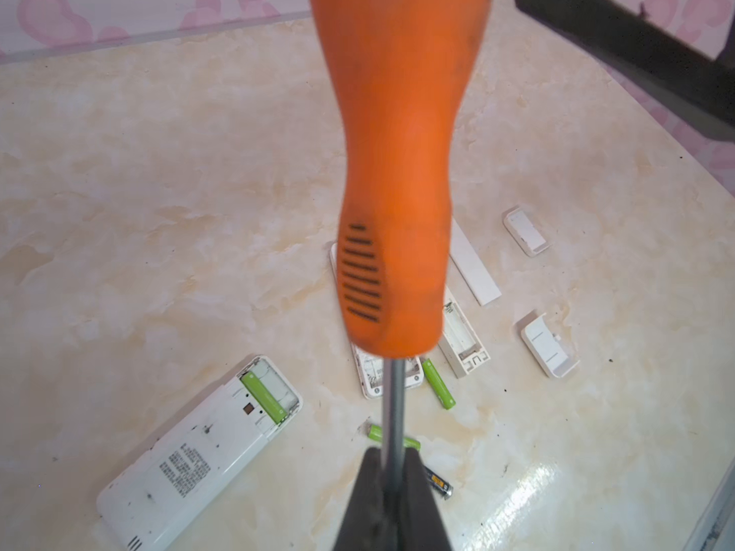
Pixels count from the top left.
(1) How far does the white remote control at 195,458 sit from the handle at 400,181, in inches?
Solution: 10.2 in
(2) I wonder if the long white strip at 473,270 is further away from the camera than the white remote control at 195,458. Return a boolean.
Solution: true
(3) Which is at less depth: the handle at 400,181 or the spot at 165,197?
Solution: the handle at 400,181
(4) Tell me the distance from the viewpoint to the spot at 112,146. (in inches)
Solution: 13.7 in
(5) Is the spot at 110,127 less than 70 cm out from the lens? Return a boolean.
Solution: true
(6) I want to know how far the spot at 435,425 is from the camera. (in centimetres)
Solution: 28.8 cm
